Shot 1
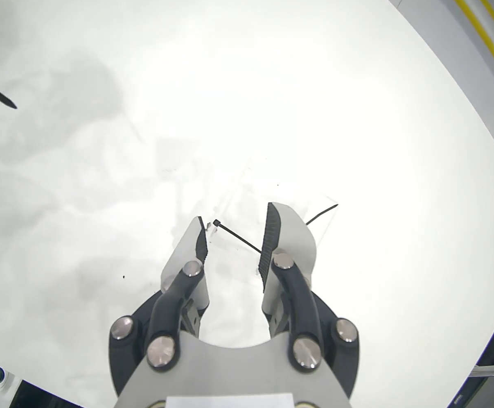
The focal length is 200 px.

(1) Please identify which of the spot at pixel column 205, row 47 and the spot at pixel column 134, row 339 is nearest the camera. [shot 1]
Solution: spot at pixel column 134, row 339
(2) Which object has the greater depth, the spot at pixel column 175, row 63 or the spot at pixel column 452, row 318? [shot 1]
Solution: spot at pixel column 452, row 318
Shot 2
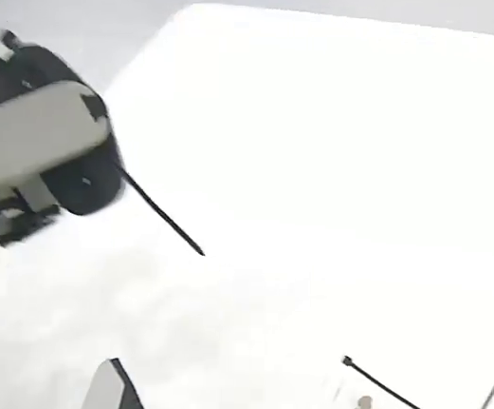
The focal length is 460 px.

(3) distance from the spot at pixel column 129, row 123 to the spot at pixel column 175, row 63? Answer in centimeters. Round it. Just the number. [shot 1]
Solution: 7
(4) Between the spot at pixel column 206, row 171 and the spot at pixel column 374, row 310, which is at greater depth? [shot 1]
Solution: spot at pixel column 374, row 310
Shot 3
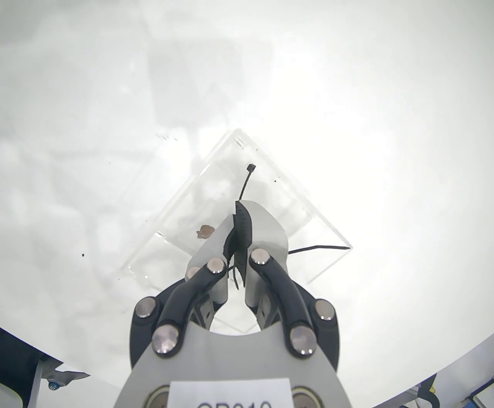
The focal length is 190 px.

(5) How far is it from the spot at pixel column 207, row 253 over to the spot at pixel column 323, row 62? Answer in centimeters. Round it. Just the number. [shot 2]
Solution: 22
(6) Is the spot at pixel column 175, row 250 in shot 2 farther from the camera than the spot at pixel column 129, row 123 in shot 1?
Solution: yes
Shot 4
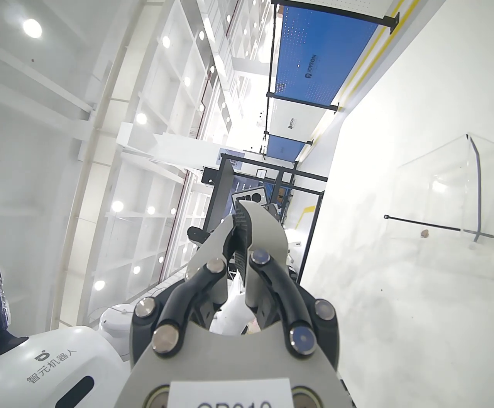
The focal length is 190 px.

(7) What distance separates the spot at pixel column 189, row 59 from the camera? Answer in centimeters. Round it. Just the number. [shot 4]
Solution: 422
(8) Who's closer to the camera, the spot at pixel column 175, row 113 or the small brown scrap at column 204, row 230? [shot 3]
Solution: spot at pixel column 175, row 113
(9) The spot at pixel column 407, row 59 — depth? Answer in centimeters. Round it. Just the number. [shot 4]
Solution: 31
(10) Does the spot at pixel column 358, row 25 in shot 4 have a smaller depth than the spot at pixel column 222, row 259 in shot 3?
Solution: no
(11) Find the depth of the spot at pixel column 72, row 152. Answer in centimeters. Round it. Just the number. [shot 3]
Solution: 11
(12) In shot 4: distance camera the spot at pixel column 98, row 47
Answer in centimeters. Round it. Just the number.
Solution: 254
